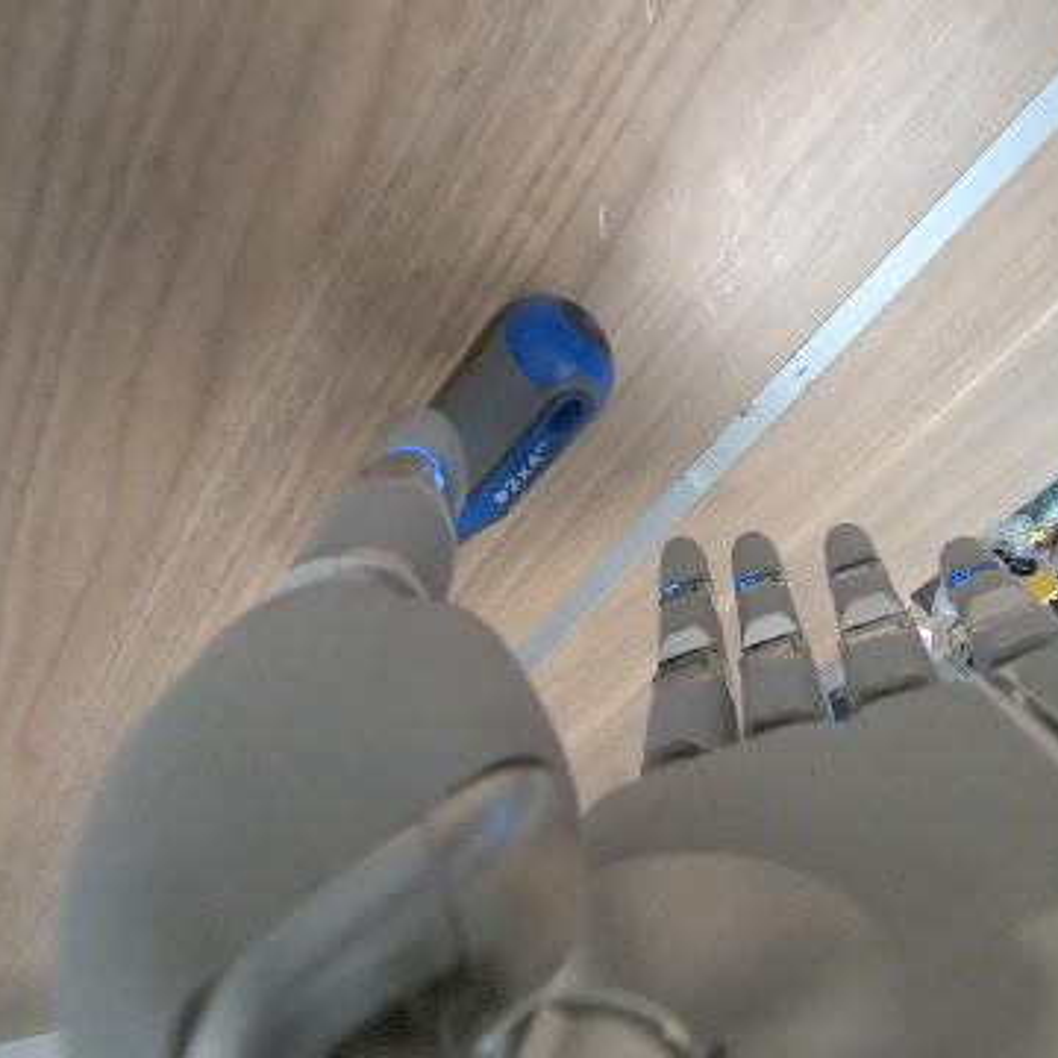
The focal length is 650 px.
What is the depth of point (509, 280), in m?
0.171
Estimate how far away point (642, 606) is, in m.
0.318
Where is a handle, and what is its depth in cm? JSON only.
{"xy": [512, 430], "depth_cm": 16.6}
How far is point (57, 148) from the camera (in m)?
0.118
